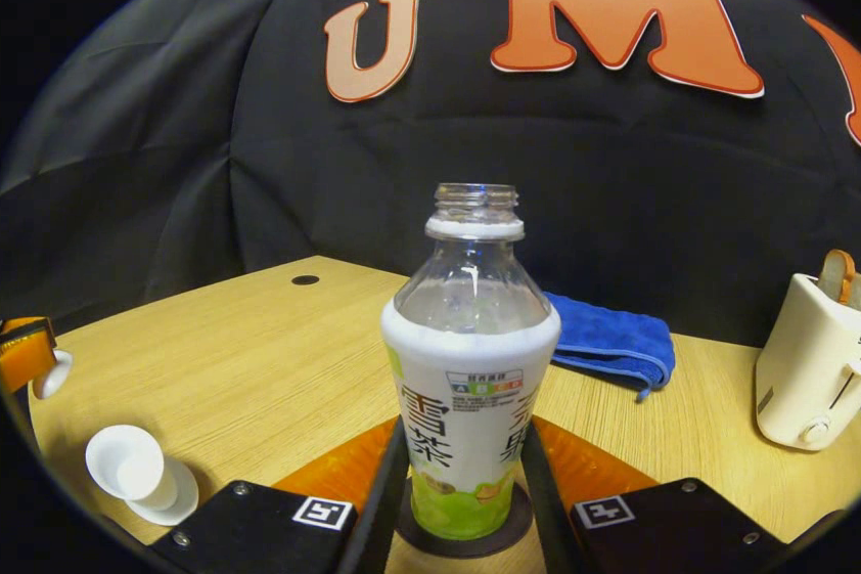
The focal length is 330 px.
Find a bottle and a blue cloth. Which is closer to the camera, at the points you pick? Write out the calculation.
Bottle: at (470, 317), depth ≈ 8.7 cm
Blue cloth: at (616, 343), depth ≈ 32.3 cm
Depths: 8.7 < 32.3
Answer: bottle
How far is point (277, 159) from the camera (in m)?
0.69
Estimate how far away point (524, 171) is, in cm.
42.1
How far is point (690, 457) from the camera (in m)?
0.19
